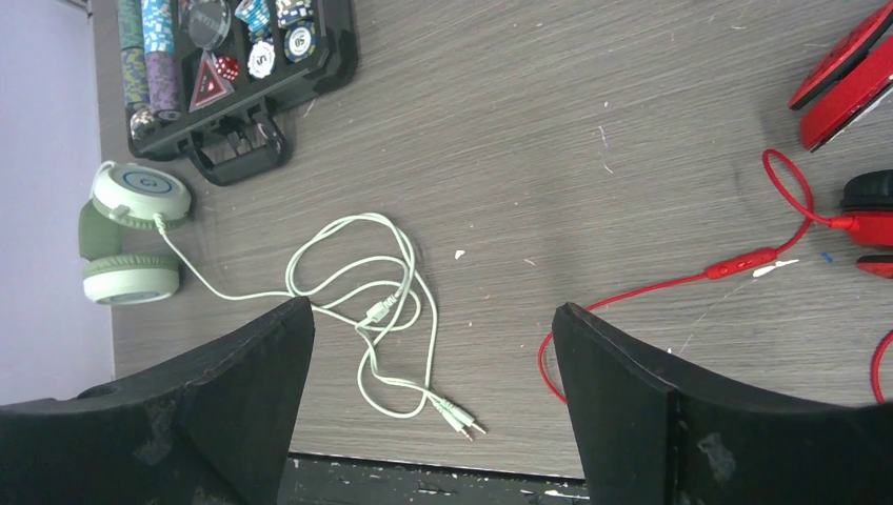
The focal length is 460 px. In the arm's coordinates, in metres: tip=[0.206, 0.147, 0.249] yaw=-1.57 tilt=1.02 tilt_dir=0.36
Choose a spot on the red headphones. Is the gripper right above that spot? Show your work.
Red headphones: pixel (851, 65)
Going straight down, the gripper lands at: (585, 293)
Error right in the image ≈ 0.150 m
Error up in the image ≈ 0.122 m
Image right, in the arm's axes = (cos(yaw), sin(yaw)) = (cos(-1.57), sin(-1.57)) = (0.001, -1.000)
Image up, in the arm's axes = (-sin(yaw), cos(yaw)) = (1.000, 0.001)
Move = error right * image right + error up * image up = 0.150 * (0.001, -1.000) + 0.122 * (1.000, 0.001) = (0.122, -0.150) m
Goal = tip + move = (0.206, 0.147) + (0.122, -0.150) = (0.328, -0.003) m
Distance to move = sqrt(0.122^2 + (-0.150)^2) = 0.193 m
Lined up (within 0.02 m)? 0.193 >= 0.02, so no
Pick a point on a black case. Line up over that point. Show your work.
Black case: pixel (305, 79)
Going straight down, the gripper lands at: (585, 293)
Error right in the image ≈ -0.249 m
Error up in the image ≈ 0.204 m
Image right, in the arm's axes = (cos(yaw), sin(yaw)) = (cos(-1.57), sin(-1.57)) = (0.001, -1.000)
Image up, in the arm's axes = (-sin(yaw), cos(yaw)) = (1.000, 0.001)
Move = error right * image right + error up * image up = -0.249 * (0.001, -1.000) + 0.204 * (1.000, 0.001) = (0.204, 0.249) m
Goal = tip + move = (0.206, 0.147) + (0.204, 0.249) = (0.410, 0.396) m
Distance to move = sqrt(0.204^2 + 0.249^2) = 0.322 m
Lined up before moving (within 0.02 m)? 0.322 >= 0.02, so no
